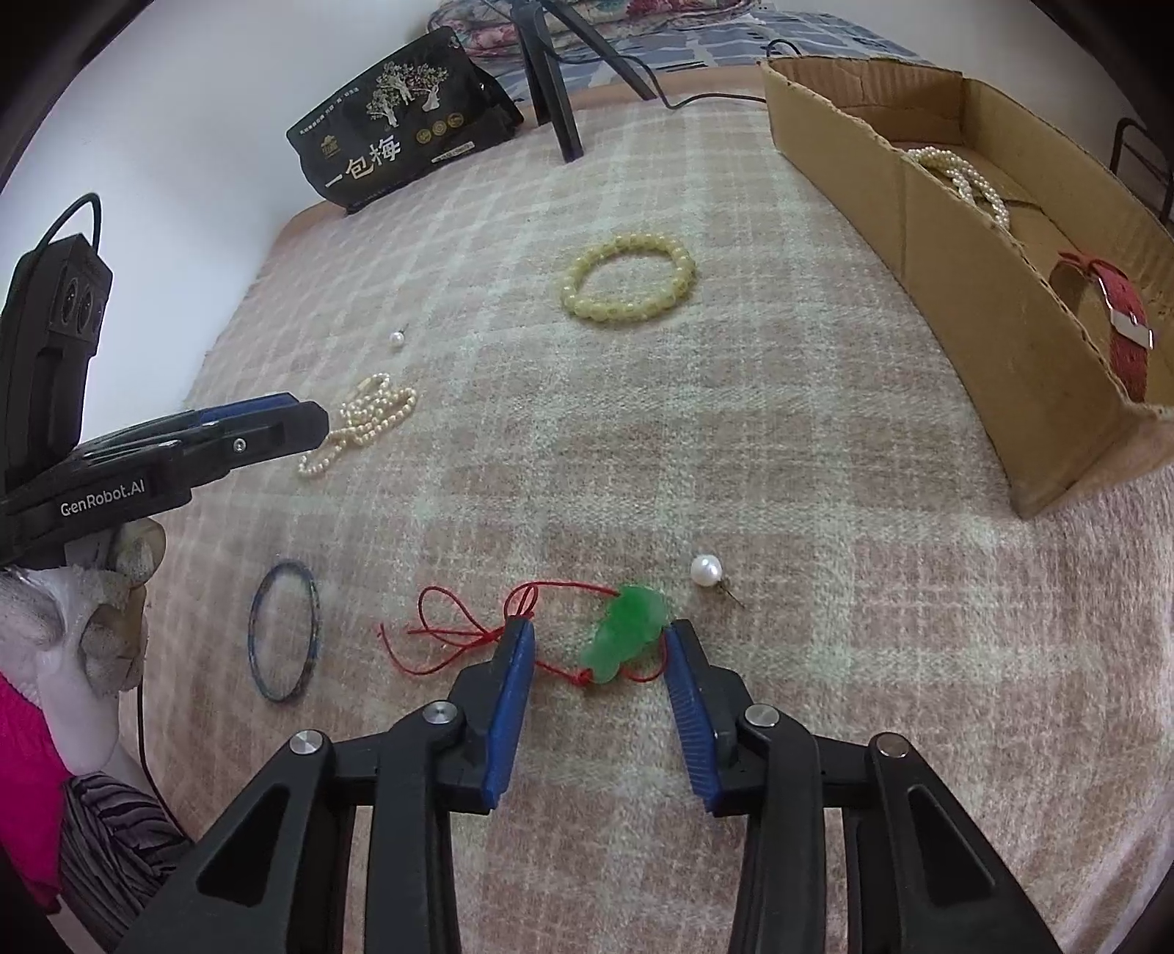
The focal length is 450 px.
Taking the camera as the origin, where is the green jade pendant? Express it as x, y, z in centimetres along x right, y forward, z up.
(0.9, 12.2, -3.6)
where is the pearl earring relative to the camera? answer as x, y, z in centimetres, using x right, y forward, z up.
(3.2, 12.0, -1.6)
